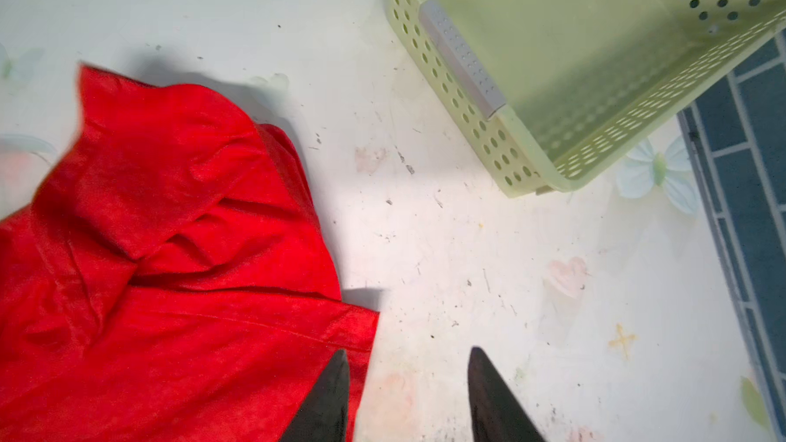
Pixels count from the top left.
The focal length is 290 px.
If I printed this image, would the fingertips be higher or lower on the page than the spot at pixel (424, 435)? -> Higher.
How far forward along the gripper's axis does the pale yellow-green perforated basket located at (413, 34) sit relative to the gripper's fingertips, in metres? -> ~0.212 metres.
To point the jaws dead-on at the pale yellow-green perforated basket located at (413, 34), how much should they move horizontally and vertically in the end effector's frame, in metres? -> 0.010 metres right, 0.087 metres up.
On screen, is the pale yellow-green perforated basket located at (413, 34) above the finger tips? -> Yes.
